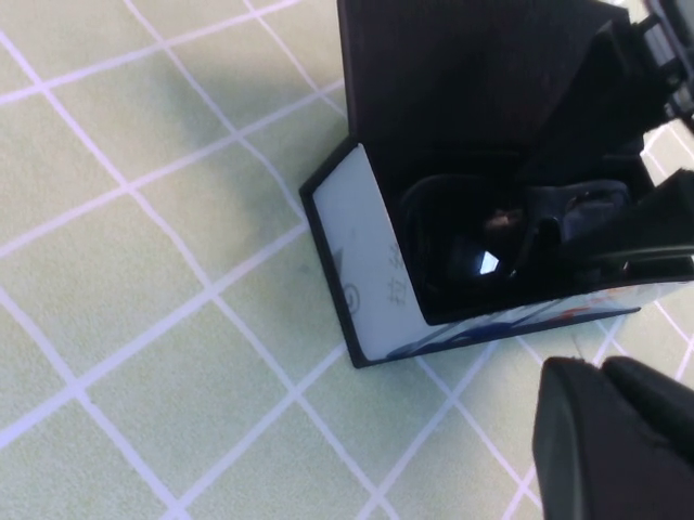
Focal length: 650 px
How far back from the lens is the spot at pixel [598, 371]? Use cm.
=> 10.5 cm.
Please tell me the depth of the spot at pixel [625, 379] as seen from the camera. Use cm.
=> 10.2 cm.
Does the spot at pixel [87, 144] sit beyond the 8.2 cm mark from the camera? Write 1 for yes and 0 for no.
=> 1
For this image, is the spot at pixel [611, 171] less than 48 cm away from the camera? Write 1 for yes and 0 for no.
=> 1
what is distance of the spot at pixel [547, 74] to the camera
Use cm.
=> 25.1 cm.
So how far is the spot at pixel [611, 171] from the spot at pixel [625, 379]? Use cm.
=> 19.5 cm.
